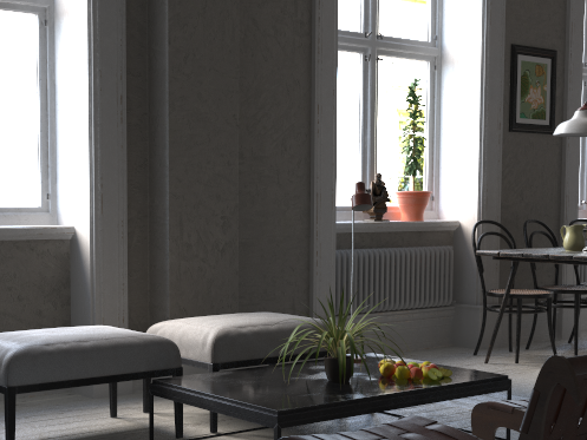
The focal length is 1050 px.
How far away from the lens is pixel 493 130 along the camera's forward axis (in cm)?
748

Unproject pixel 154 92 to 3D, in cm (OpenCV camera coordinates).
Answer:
(-75, -68, 562)

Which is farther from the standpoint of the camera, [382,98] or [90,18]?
[382,98]

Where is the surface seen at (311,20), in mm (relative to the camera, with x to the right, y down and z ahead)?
(102, -1195, 6409)

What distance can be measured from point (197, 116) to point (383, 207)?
75.7 inches

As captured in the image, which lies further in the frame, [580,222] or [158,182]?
[580,222]

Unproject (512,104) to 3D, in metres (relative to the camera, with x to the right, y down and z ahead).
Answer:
(1.55, -0.82, 7.63)

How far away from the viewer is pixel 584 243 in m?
6.73

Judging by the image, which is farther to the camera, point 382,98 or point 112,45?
point 382,98

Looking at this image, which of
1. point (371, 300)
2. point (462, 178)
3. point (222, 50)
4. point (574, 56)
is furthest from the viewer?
point (574, 56)

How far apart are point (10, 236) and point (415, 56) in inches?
136

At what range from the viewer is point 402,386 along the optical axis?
4229 mm

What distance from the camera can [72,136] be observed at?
5562mm

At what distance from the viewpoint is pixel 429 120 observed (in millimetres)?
7683

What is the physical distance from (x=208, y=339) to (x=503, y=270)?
3532 mm

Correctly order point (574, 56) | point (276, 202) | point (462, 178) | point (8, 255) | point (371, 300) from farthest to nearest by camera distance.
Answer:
point (574, 56)
point (462, 178)
point (371, 300)
point (276, 202)
point (8, 255)

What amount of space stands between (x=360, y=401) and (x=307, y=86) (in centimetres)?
286

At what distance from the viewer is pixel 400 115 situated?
12.6 metres

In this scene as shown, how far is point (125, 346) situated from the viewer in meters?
4.34

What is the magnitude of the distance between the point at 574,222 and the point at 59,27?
4152 mm

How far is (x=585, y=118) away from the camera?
21.5ft

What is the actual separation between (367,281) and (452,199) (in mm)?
1097

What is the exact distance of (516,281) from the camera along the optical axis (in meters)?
7.74
